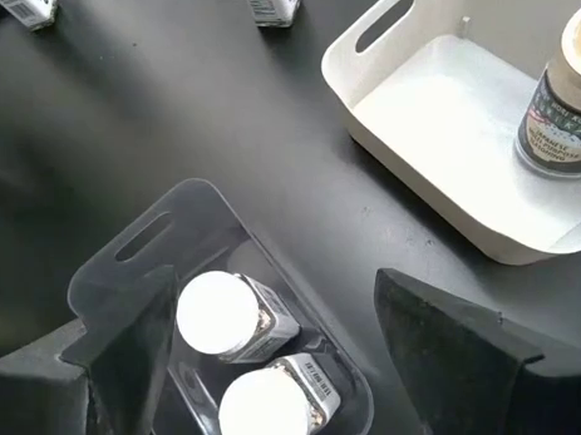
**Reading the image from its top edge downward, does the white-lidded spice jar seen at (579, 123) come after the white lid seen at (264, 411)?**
no

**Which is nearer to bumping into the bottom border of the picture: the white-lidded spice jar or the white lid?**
the white lid

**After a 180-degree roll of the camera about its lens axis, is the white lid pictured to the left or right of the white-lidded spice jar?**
right

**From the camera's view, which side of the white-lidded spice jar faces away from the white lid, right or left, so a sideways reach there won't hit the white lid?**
right

